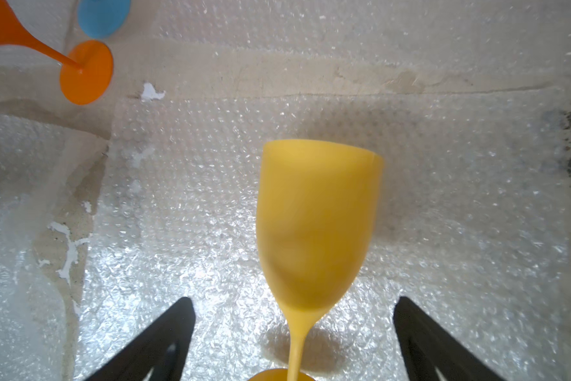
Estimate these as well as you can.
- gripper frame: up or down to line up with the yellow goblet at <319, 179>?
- Up.
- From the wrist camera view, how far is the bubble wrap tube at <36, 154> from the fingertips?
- Approximately 36.1cm.
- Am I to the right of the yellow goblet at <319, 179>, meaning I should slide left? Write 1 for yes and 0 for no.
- 0
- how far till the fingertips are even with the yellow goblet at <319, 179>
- Approximately 4.0cm.
